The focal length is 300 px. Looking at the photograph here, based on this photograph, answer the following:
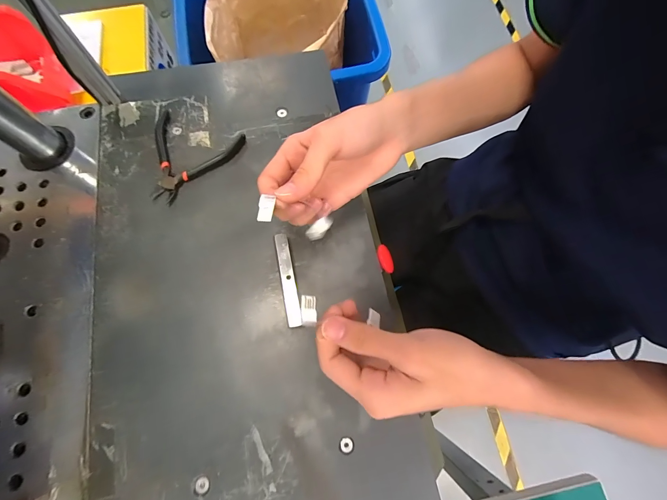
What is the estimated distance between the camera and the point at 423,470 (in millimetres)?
284

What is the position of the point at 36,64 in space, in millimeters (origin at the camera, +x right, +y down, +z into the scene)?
(-447, -279, 457)

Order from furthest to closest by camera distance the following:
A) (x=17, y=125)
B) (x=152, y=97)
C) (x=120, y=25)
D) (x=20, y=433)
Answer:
(x=120, y=25) > (x=152, y=97) > (x=17, y=125) > (x=20, y=433)

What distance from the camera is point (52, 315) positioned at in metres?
0.303

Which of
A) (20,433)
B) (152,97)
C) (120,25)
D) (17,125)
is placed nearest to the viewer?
(20,433)

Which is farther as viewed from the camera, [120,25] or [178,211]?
[120,25]

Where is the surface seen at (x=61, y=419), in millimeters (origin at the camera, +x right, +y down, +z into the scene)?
(-245, 153, 273)

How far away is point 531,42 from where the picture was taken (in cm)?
34.2

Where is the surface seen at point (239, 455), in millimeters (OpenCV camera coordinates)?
(-85, 185, 271)

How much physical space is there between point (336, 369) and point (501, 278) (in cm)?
32.1

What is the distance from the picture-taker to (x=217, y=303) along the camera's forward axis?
31.1cm

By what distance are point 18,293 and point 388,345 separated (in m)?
0.377

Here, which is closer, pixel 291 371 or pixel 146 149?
pixel 291 371

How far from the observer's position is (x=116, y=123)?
14.89 inches

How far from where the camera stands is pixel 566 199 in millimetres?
337

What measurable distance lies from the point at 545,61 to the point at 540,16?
0.143 feet

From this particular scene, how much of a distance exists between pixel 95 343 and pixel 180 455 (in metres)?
0.134

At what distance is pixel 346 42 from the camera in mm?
825

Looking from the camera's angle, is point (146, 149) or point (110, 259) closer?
point (110, 259)

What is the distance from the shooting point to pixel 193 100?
392mm

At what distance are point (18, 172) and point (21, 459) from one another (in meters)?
0.304

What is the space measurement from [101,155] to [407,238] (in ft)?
1.348

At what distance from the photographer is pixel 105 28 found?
0.503 metres
